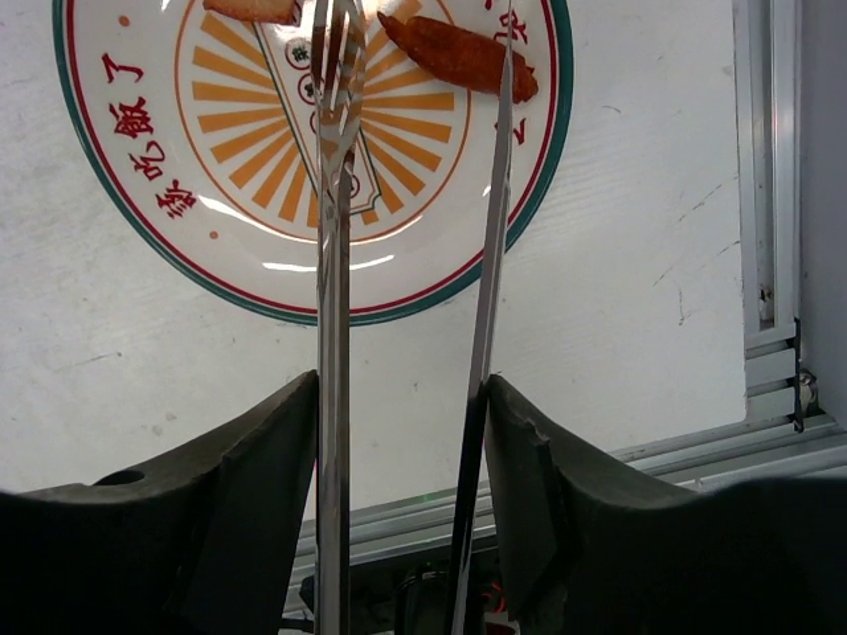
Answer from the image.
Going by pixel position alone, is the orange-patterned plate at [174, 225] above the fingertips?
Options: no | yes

yes

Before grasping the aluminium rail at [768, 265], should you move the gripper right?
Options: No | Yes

Yes

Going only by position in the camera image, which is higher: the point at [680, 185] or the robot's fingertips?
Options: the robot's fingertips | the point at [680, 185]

the point at [680, 185]

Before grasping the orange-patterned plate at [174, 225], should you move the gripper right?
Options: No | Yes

No

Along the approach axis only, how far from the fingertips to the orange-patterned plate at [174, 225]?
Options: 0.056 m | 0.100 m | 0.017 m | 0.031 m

0.100 m

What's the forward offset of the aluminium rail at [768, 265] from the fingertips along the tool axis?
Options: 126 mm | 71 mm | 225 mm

126 mm

